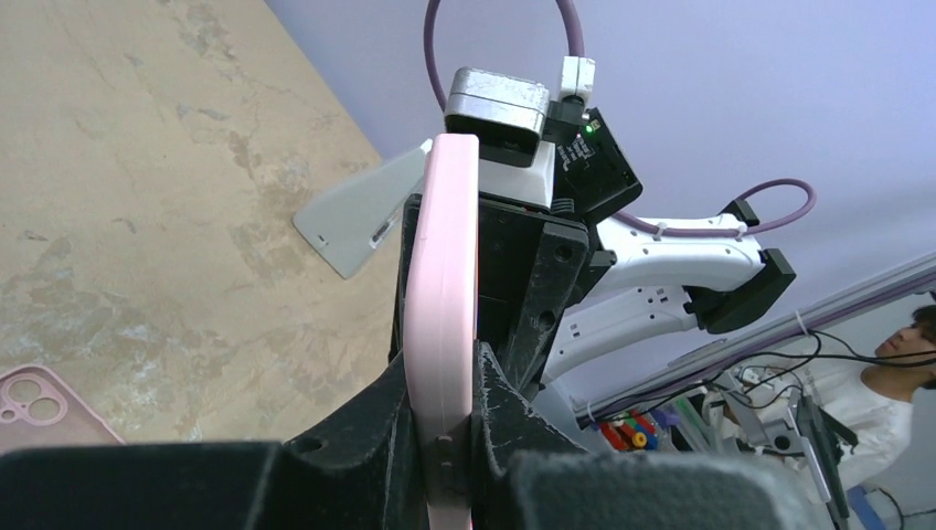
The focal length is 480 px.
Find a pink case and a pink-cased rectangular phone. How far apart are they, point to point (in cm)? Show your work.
Pink case: at (46, 419), depth ≈ 32.5 cm
Pink-cased rectangular phone: at (439, 306), depth ≈ 8.3 cm
Gap across the image ≈ 30.6 cm
Depth gap = 32.5 − 8.3 = 24.2 cm
Total distance = √(gap across the image² + depth gap²) = √(30.6² + 24.2²) = 39.0 cm
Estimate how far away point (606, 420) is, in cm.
89.9
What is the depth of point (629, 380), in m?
0.88
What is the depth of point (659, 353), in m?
0.84
